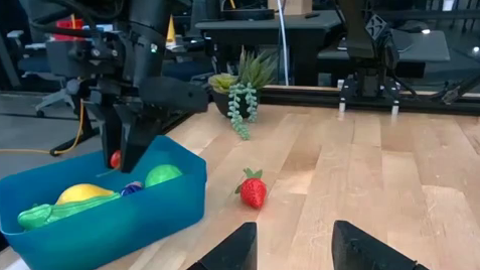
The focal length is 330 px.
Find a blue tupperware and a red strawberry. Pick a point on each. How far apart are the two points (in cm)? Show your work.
Blue tupperware: pixel (85, 240), depth ≈ 28.5 cm
Red strawberry: pixel (253, 189), depth ≈ 37.9 cm
Gap across the image ≈ 15.2 cm
Depth gap = 37.9 - 28.5 = 9.4 cm
Total distance = √(gap across the image² + depth gap²) = √(15.2² + 9.4²) = 17.9 cm
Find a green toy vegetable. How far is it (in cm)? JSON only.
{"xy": [44, 214], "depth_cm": 29.3}
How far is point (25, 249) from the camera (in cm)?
26.3
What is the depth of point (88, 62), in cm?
30.4
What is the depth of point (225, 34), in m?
1.06
